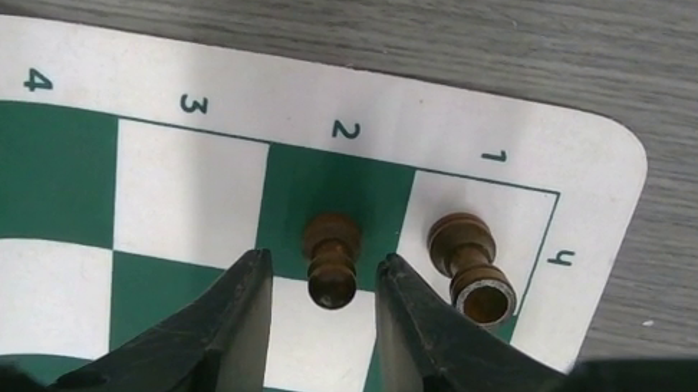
Give me the fingertip distance to the dark rook.
A: 0.068 m
B: 0.132 m
C: 0.018 m
D: 0.035 m
Answer: D
Where does the dark pawn sit laterally compared with the fingertips?
Answer: Right 0.003 m
